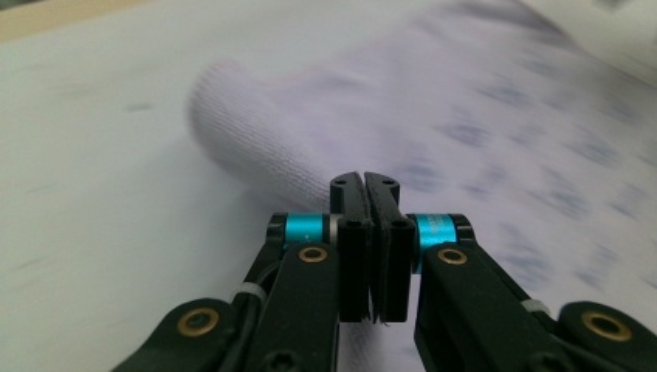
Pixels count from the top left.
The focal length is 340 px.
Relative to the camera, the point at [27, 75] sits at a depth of 7.8 inches.
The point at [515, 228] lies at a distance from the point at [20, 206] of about 9.3 inches.
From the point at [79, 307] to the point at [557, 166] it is 10.0 inches.
